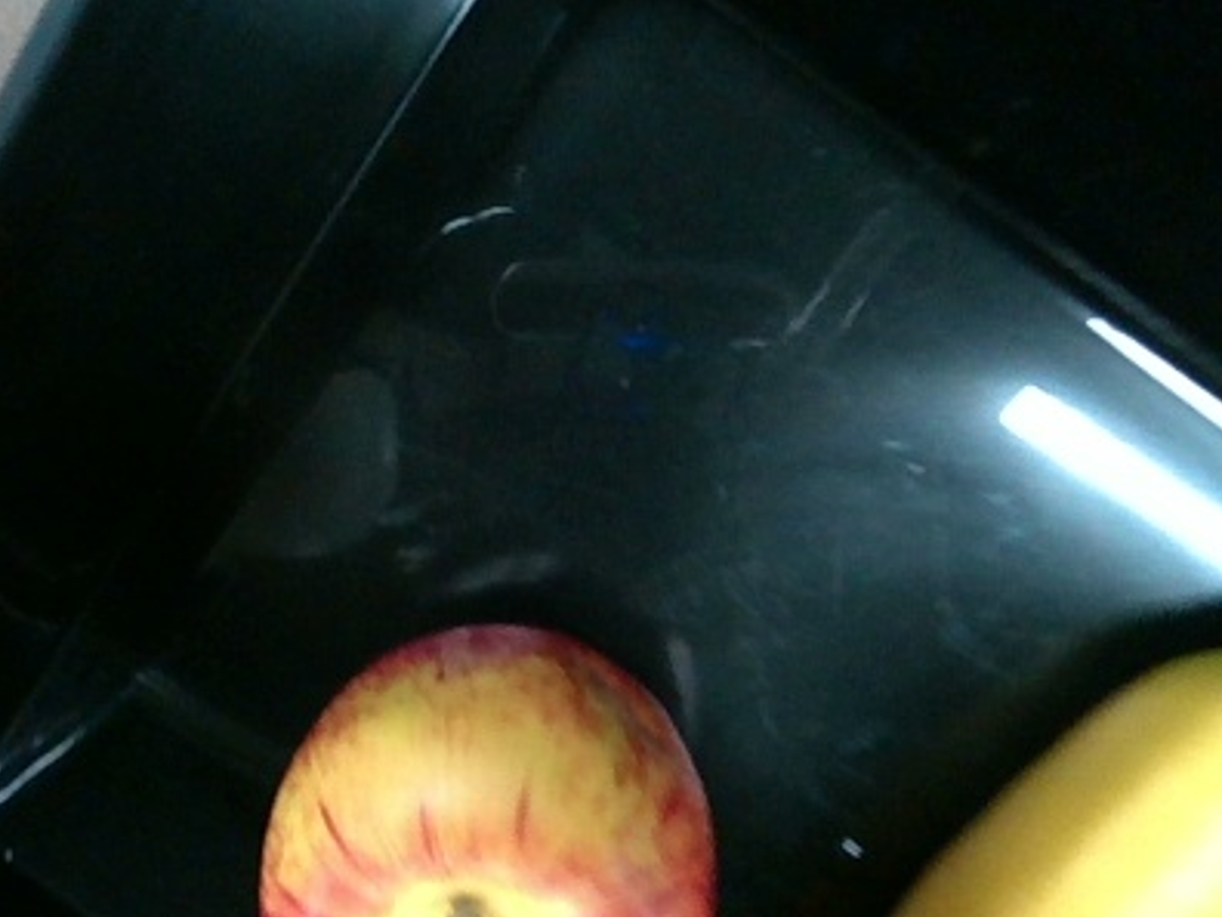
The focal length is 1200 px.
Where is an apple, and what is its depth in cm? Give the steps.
Pixel: (492, 835)
Edges: (260, 878), (714, 878)
Size in pixels = 714 - 260 = 454 px
Actual size: about 6.6 cm
Distance = focal length * actual size / size in pixels = 1200 * 6.6 / 454 = 17.4 cm
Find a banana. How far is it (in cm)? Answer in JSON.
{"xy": [1177, 822], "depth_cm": 18.1}
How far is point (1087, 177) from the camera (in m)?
0.17
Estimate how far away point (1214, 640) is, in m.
0.21
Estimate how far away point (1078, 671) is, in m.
0.22
